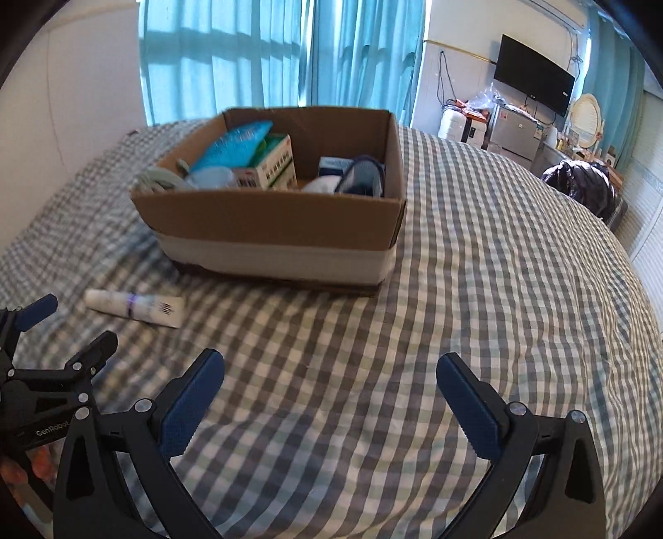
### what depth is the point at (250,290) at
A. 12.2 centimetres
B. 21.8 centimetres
B. 21.8 centimetres

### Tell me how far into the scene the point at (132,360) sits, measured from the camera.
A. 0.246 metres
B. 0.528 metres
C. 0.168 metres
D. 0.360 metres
C. 0.168 metres

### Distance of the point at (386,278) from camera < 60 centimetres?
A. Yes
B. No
A. Yes

